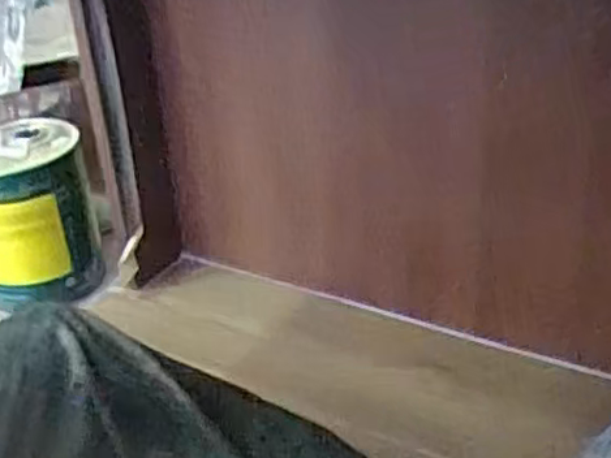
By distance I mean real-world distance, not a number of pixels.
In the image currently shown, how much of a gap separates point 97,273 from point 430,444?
490mm

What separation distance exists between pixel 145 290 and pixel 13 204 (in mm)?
197

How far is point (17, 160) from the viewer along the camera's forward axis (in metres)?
0.95

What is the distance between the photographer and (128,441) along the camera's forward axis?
0.55 meters

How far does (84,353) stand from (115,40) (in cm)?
45.0

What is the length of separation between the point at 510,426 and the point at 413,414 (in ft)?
0.32

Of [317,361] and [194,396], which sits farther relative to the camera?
[317,361]

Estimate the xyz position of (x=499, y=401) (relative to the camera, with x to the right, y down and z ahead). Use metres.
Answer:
(0.198, 0.176, 0.867)

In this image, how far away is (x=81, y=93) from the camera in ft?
3.26

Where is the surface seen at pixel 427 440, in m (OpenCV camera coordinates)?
(0.120, 0.208, 0.832)

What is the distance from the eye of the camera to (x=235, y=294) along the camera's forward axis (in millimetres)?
1023

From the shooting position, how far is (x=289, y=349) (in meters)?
0.96

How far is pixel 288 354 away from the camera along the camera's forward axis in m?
0.96

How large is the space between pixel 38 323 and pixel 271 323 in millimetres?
457

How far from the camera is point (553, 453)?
78.5cm

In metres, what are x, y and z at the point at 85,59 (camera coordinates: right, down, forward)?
(-0.241, -0.186, 0.919)

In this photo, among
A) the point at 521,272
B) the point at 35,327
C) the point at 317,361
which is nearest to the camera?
the point at 35,327

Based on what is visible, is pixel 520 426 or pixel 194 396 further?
pixel 520 426

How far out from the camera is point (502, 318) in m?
1.14

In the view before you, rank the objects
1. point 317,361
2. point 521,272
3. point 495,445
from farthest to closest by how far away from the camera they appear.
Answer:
point 521,272, point 317,361, point 495,445

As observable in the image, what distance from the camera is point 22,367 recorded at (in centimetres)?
54.5

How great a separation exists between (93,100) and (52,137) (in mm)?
74

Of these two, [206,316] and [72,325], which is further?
[206,316]
